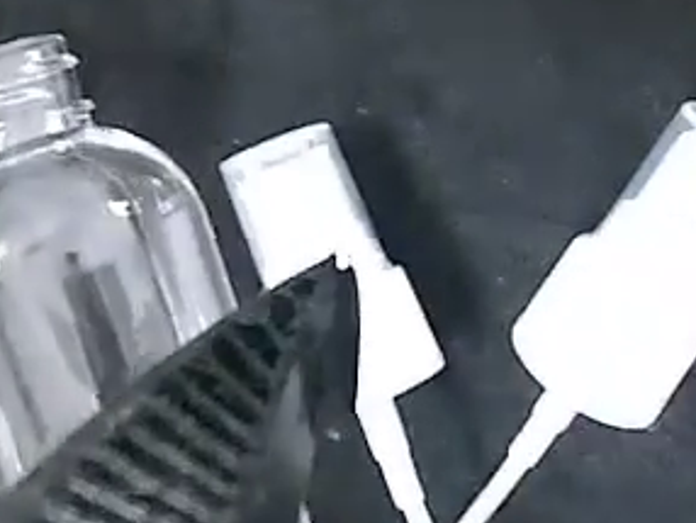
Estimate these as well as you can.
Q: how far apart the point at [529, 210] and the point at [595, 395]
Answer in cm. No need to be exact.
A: 3
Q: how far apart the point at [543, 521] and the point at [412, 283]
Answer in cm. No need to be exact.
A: 4
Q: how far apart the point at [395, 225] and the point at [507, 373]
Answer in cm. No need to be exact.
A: 3
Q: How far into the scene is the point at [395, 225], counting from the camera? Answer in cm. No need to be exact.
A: 18
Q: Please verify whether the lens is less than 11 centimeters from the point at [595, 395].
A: no
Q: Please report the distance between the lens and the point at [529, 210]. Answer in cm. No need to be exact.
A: 17
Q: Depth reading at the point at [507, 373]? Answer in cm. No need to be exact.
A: 18
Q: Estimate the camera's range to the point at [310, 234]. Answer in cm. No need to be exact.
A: 18
